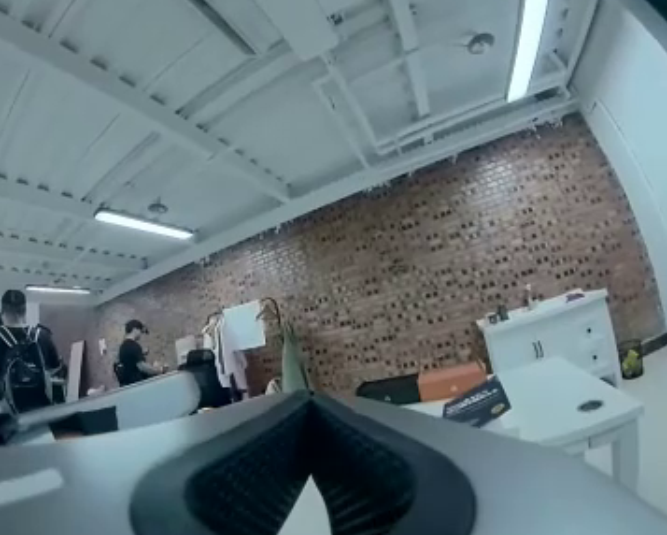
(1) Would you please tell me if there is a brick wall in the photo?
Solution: Yes, there is.
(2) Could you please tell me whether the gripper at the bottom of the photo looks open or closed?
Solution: Its dark fingers appear to meet at the tips, so it looks closed.
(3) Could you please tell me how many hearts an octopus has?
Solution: An octopus has three hearts.
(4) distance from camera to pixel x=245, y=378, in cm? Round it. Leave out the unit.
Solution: 306
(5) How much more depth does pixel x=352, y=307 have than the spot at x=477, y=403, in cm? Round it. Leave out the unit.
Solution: 226
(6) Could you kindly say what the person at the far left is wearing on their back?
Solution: A dark backpack.
